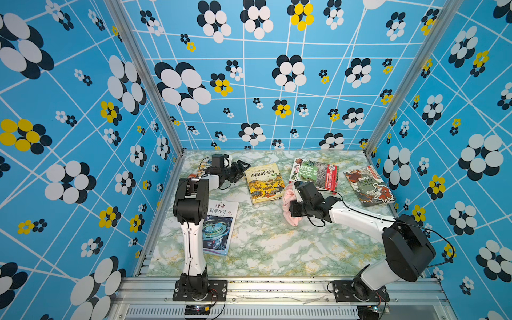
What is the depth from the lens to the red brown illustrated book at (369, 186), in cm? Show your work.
Actual size: about 22.8 cm
Opposite edges: (358, 168), (380, 205)
Apparent size = sqrt((380 - 358)^2 + (205 - 168)^2) = 43 px
Focal length: about 200 px
Distance from the camera = focal length * actual size / apparent size = 200 * 22.8 / 43 = 106.0 cm
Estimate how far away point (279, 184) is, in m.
1.054
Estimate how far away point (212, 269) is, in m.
0.805
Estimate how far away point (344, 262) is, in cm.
81.6
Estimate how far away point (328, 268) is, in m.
0.805
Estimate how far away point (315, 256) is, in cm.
83.6
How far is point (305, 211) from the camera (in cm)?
75.9
